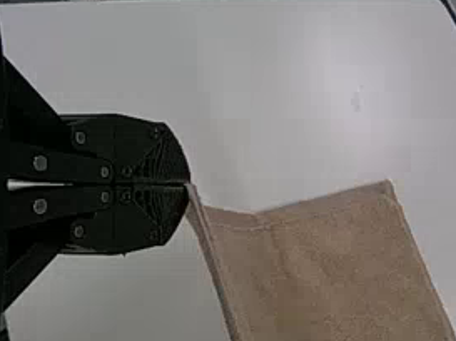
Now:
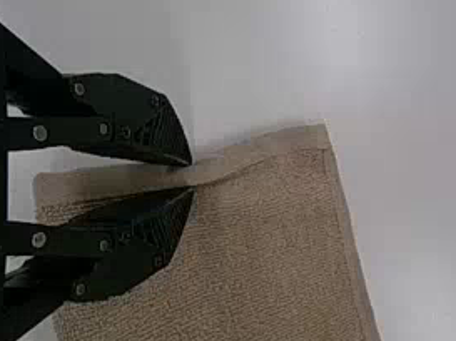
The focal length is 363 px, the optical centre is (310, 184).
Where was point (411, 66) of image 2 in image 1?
[454, 167]
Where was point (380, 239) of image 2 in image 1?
[453, 279]
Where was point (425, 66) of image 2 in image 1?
out of view
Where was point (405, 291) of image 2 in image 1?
out of view
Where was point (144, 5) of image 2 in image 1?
[311, 159]
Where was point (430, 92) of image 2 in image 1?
out of view
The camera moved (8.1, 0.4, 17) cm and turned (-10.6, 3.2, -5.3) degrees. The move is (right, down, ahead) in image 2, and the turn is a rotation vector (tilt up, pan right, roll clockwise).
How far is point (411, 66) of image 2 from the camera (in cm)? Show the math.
In image 1: (454, 167)
Lens distortion: small
Corrected for the turn = (454, 167) rotated by (10.6, -3.2, 5.3) degrees = (438, 112)
Disparity in y = 112 − 66 = 46 px
Pixels from centre = 112 − 184 = -72 px
Depth = (focal length × move down − pixels from centre × move ahead) ÷ disparity = (363 × 0.4 − (-72) × 17) ÷ 46 = (145.2 − (-1224)) ÷ 46 = 1369.2 ÷ 46 = 29.8 cm
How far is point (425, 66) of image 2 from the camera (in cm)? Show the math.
In image 1: out of view, so can't triangulate
Depth ≈ 29.3 cm
